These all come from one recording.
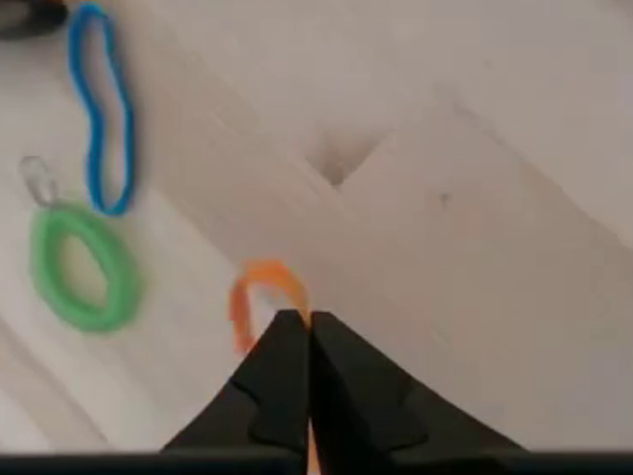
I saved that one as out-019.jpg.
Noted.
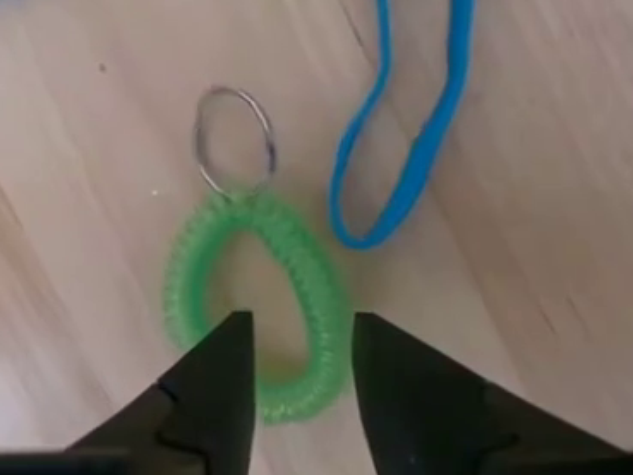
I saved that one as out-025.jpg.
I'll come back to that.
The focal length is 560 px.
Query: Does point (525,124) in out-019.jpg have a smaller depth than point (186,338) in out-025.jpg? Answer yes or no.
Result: No.
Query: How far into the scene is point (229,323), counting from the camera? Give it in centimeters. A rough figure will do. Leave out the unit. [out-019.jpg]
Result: 21
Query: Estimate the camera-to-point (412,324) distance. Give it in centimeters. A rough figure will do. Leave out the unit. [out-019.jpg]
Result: 19
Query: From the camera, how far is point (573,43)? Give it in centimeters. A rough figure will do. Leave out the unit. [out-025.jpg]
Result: 12
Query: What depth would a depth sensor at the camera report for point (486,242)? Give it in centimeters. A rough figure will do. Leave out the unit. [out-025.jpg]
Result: 12
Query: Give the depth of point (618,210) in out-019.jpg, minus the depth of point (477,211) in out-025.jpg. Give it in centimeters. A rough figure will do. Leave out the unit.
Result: 5
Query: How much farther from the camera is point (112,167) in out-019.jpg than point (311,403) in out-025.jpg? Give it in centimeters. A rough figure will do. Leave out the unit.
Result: 8
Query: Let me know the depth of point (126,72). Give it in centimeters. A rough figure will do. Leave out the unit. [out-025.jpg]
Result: 13
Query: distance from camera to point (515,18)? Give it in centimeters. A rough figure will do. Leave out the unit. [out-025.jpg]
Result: 12
